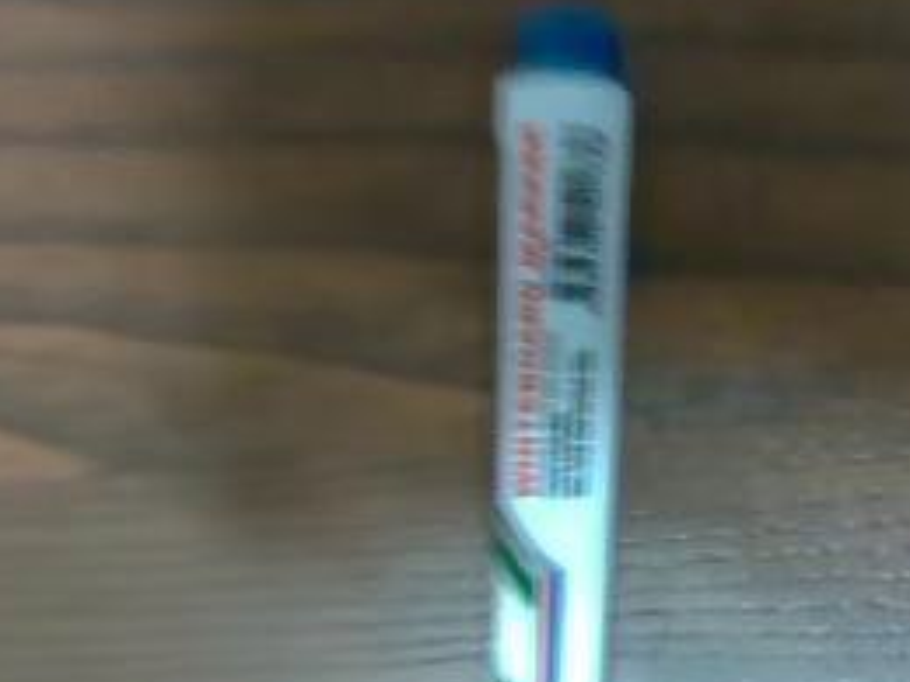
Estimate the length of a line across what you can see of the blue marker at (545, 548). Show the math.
Physical size ≈ 1.4 cm
Opposite edges: (496, 548), (612, 549)
Size in the image = √((612 - 496)² + (549 - 548)²) = 116 px
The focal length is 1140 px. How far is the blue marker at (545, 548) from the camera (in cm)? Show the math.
Distance = focal length × physical size / size in the image = 1140 × 1.4 / 116 = 13.8 cm
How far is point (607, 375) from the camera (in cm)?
13.9
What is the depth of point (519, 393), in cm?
13.8
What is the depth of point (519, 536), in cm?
14.0
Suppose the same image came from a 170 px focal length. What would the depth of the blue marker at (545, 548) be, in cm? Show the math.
Distance = focal length × physical size / size in the image = 170 × 1.4 / 116 = 2.1 cm
